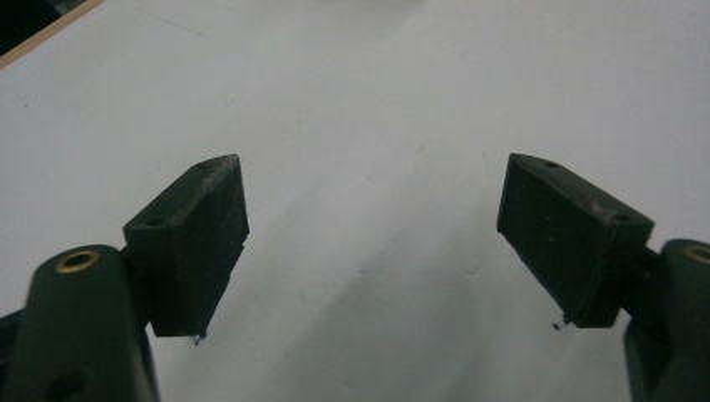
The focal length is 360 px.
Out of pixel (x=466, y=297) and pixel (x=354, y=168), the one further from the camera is pixel (x=354, y=168).
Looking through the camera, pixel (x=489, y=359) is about 10.4 centimeters away.
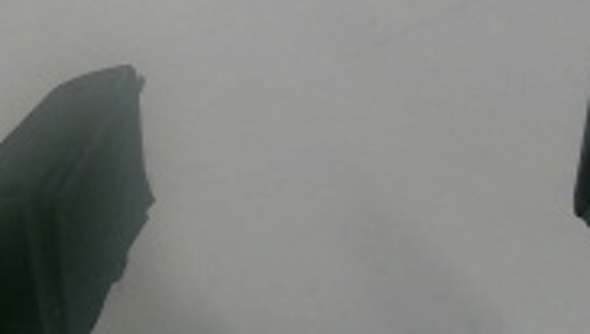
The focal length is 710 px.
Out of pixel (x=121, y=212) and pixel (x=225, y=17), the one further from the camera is pixel (x=225, y=17).
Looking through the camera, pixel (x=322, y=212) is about 16.5 centimeters away.
